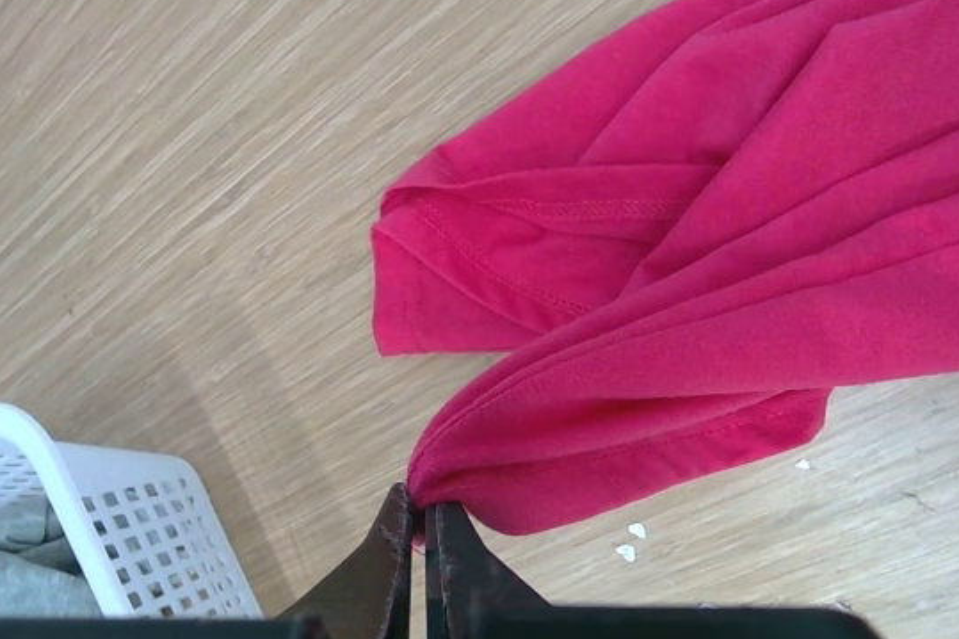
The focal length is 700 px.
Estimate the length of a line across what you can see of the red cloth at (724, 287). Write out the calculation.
Physical span ≈ 15.8 cm
Edge pixels: (635, 22), (779, 451)
Span in the image = √((779 − 635)² + (451 − 22)²) = 453 px
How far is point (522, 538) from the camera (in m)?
0.300
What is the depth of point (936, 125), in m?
0.205
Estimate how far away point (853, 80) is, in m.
0.204
